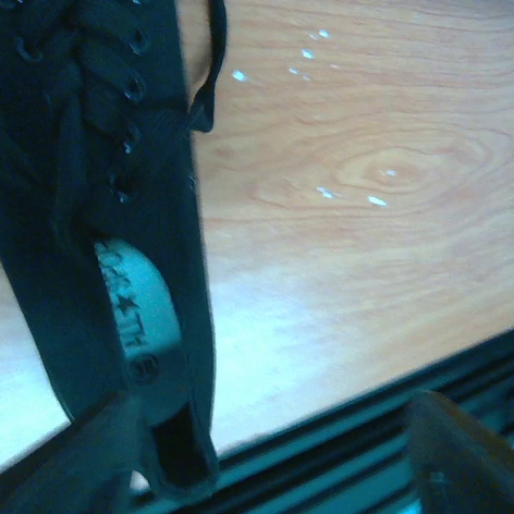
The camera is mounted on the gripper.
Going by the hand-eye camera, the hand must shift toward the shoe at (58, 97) up.
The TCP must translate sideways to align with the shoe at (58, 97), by 7.4 centimetres to the left.
